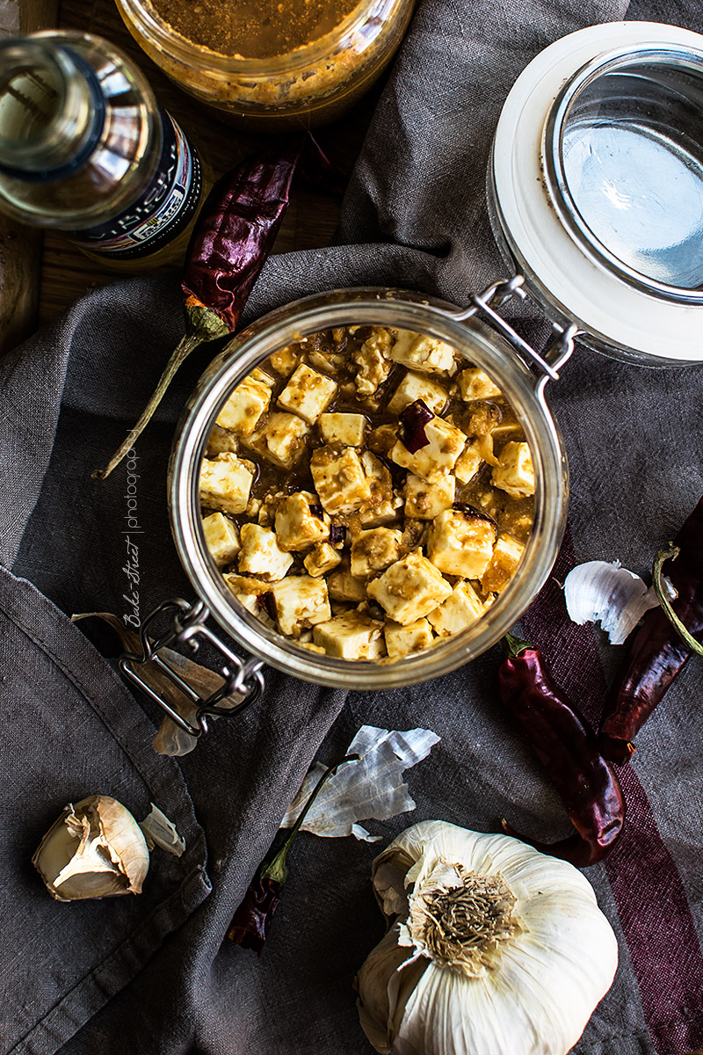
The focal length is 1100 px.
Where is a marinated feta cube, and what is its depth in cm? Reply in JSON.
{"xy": [409, 589], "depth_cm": 27.4}
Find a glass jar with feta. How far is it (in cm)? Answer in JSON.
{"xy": [369, 490], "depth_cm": 28.5}
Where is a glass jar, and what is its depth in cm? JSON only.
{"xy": [396, 317], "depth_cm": 27.7}
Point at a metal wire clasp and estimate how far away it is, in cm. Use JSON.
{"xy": [189, 636], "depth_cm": 26.0}
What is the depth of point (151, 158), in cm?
26.3
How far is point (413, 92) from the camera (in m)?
0.292
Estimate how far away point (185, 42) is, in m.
0.272
